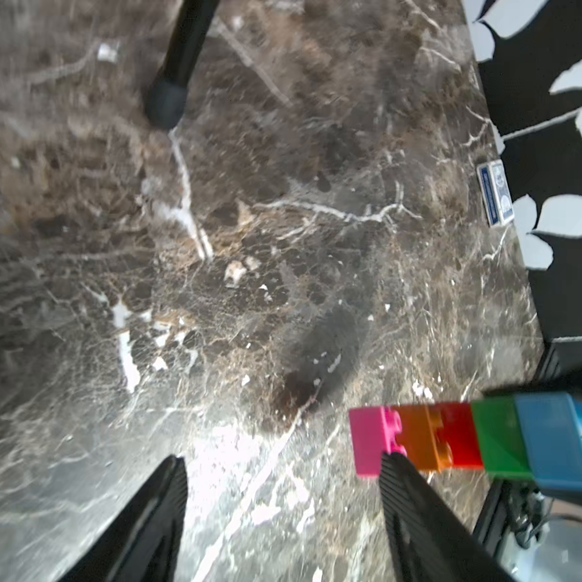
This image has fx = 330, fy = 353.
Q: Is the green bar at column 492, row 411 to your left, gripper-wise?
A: Nope.
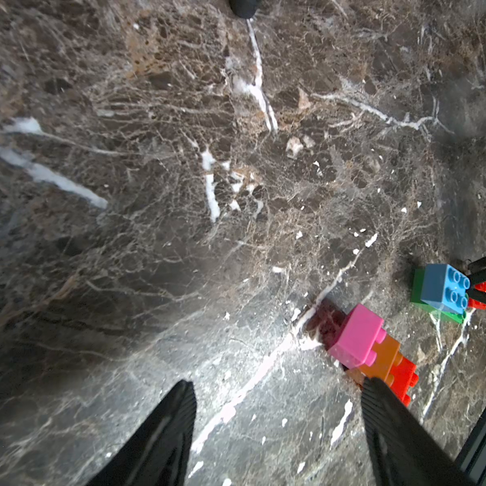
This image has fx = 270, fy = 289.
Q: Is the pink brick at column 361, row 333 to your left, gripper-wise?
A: Nope.
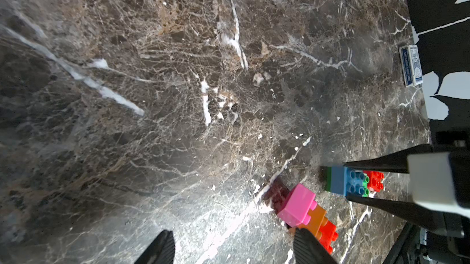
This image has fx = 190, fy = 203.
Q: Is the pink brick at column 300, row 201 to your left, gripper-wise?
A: Nope.
